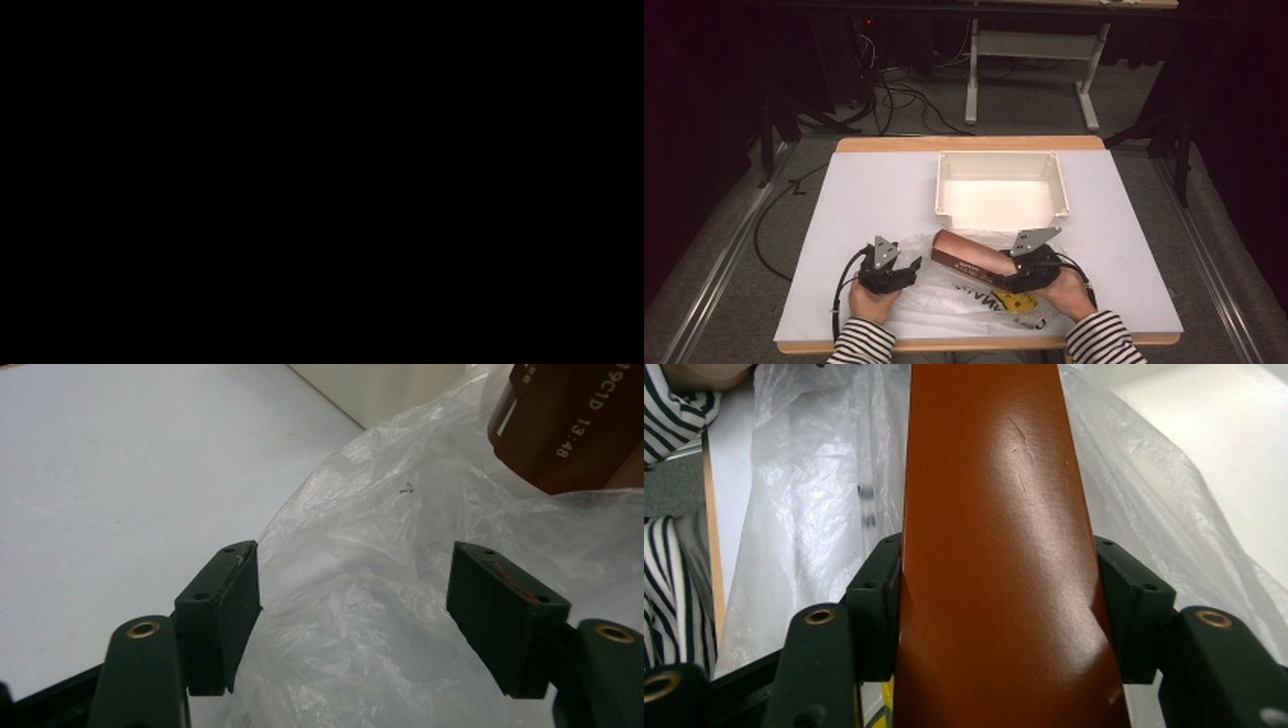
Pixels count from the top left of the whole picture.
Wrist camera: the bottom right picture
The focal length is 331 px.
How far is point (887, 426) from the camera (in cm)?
21.4
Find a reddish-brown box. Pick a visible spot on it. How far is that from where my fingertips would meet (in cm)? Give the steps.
Where the fingertips would meet: at (992, 564), depth: about 11.2 cm
Reddish-brown box: at (994, 539), depth: about 8.9 cm
Ahead = object depth - fingertip depth = 8.9 - 11.2 = -2.3 cm
Right of the fingertips: about -0.1 cm
Down from the fingertips: about -0.8 cm
Straight-line distance = sqrt(ahead^2 + right^2 + down^2) = sqrt((-2.3)^2 + (-0.1)^2 + (-0.8)^2) = 2.4 cm
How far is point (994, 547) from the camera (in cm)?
8.8
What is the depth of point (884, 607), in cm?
7.3
